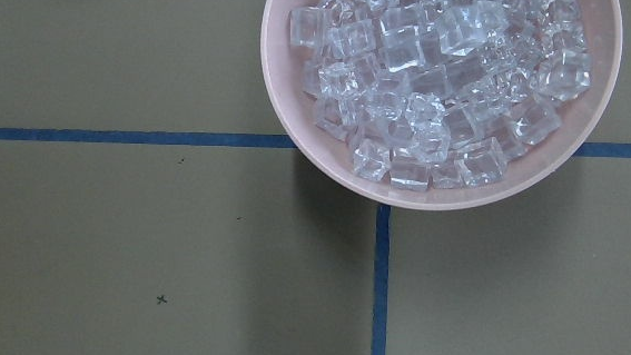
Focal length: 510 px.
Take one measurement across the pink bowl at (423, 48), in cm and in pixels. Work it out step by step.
Physical size ≈ 20.5 cm
Opposite edges: (260, 48), (620, 48)
Apparent size = 620 - 260 = 360 px
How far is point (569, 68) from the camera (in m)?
0.31
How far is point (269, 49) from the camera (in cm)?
31.4
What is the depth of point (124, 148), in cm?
41.4
